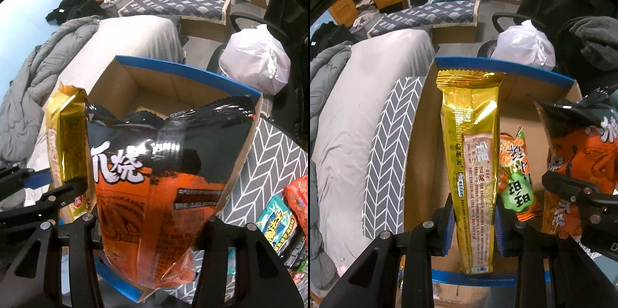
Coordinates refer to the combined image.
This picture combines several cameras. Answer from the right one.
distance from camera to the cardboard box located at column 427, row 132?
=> 0.199 m
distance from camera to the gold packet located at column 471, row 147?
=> 0.084 m
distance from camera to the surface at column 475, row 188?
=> 0.090 m
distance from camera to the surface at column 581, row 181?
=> 0.074 m
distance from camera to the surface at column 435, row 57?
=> 0.172 m
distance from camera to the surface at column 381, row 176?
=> 0.257 m
